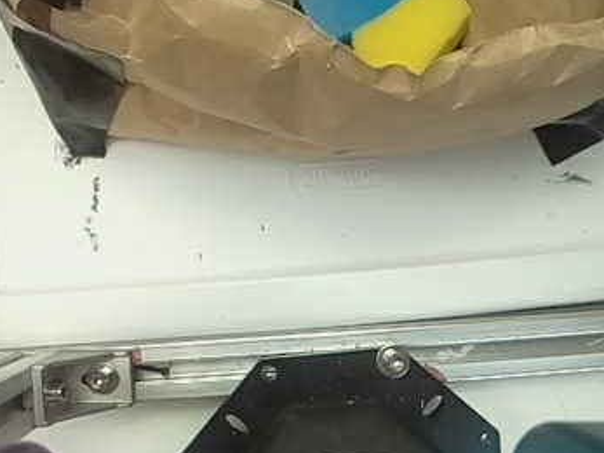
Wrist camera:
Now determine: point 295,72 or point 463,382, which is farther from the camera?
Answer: point 463,382
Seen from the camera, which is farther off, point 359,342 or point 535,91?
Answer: point 359,342
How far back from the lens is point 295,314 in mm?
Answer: 288
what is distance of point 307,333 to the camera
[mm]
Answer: 288
